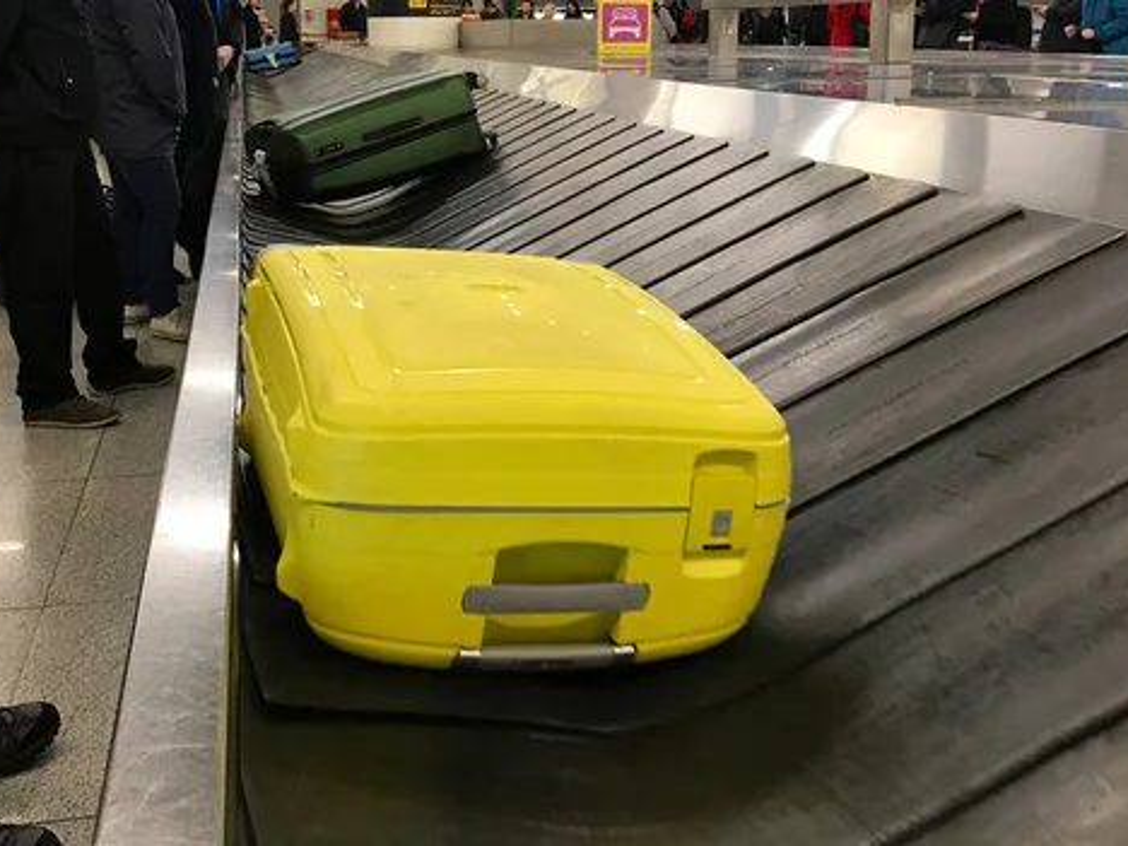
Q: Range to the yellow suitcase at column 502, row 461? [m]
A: roughly 2.1 meters
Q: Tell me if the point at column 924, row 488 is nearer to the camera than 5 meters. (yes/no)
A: yes
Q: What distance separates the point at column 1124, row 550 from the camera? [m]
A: roughly 2.2 meters
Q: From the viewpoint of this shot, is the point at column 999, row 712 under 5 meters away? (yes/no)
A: yes
